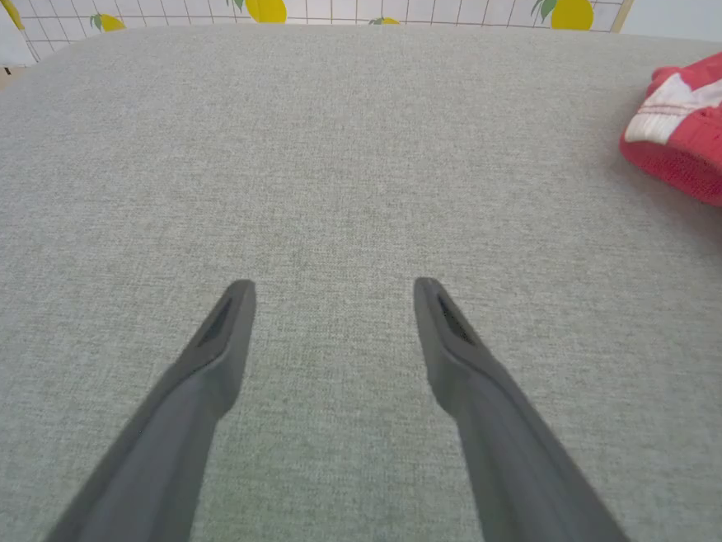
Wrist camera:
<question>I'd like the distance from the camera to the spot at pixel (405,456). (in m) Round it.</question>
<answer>About 0.13 meters.</answer>
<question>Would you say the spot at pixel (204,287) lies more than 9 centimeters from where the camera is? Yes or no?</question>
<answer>Yes</answer>
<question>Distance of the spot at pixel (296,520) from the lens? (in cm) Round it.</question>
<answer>That's 12 centimeters.</answer>
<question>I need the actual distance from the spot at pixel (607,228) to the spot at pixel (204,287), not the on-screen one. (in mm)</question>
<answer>Looks like 176 millimeters.</answer>
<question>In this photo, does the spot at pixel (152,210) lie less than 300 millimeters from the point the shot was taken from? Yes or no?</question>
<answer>Yes</answer>
